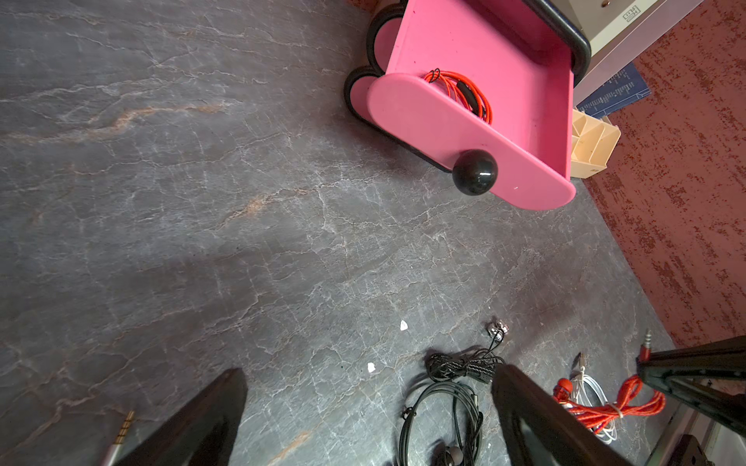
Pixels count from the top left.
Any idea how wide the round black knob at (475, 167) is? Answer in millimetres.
approximately 30 millimetres
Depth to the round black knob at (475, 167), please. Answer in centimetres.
approximately 17.8 centimetres
